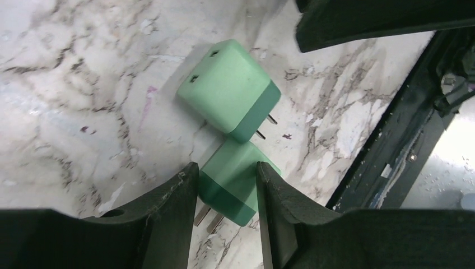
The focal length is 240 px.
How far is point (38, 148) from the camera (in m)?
0.115
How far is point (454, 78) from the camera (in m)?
0.284
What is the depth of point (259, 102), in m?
0.138
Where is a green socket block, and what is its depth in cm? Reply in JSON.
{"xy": [228, 89], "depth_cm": 12.7}
